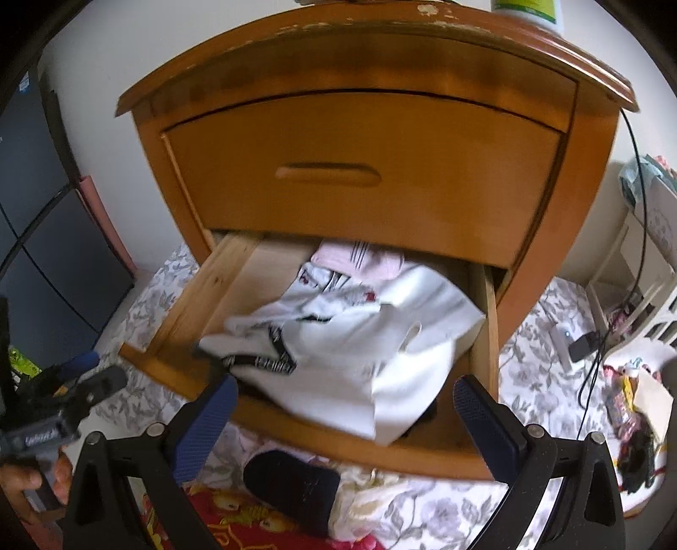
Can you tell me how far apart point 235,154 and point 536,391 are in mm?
600

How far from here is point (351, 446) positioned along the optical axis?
144 millimetres

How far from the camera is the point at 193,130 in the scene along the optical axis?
190 millimetres

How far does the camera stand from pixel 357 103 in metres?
0.151

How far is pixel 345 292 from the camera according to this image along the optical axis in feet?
0.974

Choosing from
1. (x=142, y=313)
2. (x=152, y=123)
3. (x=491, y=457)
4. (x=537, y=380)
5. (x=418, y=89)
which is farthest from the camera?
(x=142, y=313)

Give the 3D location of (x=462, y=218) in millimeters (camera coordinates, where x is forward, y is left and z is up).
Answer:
(202, -104, 69)

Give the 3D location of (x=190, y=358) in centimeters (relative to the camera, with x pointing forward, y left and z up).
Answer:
(27.3, 18.7, -7.4)

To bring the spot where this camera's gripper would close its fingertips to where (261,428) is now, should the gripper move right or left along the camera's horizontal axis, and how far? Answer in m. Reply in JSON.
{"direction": "left", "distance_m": 0.056}

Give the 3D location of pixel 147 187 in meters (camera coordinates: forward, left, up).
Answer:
(0.789, 0.821, 0.466)

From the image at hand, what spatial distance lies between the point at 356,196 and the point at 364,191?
10mm

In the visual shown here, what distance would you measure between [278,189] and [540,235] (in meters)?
0.248

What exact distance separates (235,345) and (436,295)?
0.734 feet

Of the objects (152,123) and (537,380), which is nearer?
(152,123)

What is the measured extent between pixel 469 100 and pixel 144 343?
0.752 metres

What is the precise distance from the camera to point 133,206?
90.3 centimetres

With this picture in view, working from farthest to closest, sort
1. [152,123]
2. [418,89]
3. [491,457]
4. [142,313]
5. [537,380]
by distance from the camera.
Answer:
1. [142,313]
2. [537,380]
3. [152,123]
4. [418,89]
5. [491,457]

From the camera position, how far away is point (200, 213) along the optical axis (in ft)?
0.938

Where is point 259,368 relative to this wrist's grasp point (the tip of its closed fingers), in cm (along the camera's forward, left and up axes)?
(7.2, 7.0, -2.2)

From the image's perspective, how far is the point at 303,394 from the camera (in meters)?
0.179

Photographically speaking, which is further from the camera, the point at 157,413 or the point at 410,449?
the point at 157,413

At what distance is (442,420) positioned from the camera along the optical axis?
0.779 feet

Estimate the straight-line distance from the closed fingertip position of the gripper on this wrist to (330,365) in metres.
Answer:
0.107

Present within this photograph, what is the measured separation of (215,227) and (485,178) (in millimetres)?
310

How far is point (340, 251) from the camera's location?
0.328 m

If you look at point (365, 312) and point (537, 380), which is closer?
point (365, 312)

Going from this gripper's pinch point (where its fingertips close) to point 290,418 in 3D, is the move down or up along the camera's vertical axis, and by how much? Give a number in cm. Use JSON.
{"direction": "down", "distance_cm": 4.6}
